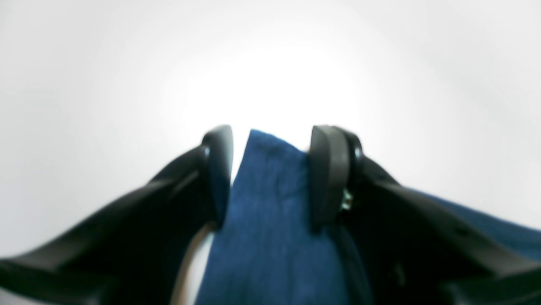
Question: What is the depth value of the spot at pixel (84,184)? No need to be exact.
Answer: I'd estimate 5 inches.

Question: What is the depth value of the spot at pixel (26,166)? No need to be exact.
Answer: I'd estimate 5 inches.

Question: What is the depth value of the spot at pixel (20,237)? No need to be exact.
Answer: I'd estimate 4 inches.

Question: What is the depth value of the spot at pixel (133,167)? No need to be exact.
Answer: I'd estimate 5 inches.

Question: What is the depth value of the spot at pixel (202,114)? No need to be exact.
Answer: I'd estimate 5 inches.

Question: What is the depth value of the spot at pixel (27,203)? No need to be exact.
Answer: I'd estimate 4 inches.

